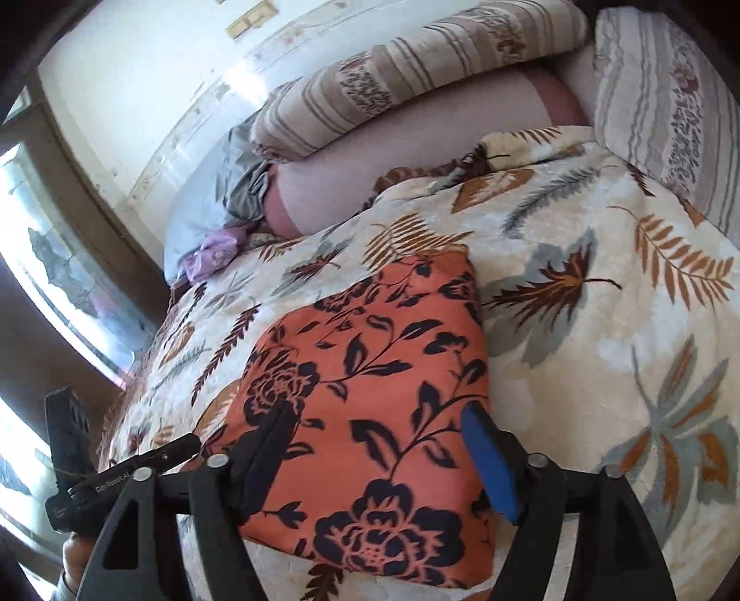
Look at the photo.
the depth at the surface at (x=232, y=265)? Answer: 67.9cm
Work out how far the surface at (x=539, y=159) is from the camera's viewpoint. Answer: 37.9cm
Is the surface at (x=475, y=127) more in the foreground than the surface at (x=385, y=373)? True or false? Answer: False
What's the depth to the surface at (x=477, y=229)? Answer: 33.5cm
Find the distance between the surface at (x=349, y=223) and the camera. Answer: 53.3cm
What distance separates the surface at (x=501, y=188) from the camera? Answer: 38.1cm
